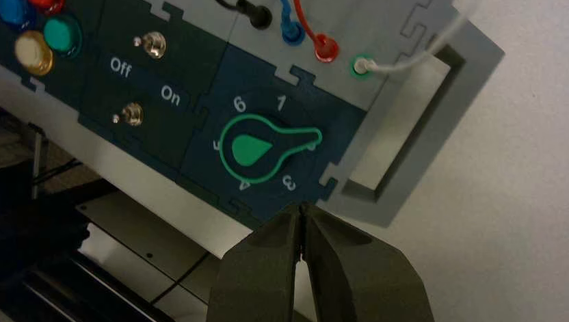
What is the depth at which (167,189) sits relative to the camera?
1.091ft

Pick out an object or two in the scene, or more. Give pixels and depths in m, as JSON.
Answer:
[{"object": "knob", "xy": [258, 150], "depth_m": 0.178}]

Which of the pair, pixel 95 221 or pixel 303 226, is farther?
pixel 95 221

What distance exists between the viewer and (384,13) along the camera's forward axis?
164 millimetres

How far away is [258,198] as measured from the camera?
20.8cm

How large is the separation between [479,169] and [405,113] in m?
0.081

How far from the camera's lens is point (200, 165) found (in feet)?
0.706

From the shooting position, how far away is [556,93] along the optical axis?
8.88 inches

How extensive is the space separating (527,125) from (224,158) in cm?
24.2

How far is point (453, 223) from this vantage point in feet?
0.868

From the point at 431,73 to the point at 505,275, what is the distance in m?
0.194

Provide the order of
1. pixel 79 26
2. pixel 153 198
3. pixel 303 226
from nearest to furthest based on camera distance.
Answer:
pixel 303 226
pixel 79 26
pixel 153 198

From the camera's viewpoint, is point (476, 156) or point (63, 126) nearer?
point (476, 156)

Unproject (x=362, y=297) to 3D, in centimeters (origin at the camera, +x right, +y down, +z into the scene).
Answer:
(1.9, 3.3, 6.9)

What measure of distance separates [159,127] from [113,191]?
41.8 centimetres

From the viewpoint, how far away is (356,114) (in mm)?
179

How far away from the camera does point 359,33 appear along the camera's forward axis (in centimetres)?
17.0

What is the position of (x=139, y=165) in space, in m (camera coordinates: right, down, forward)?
(-0.167, 0.005, 0.335)
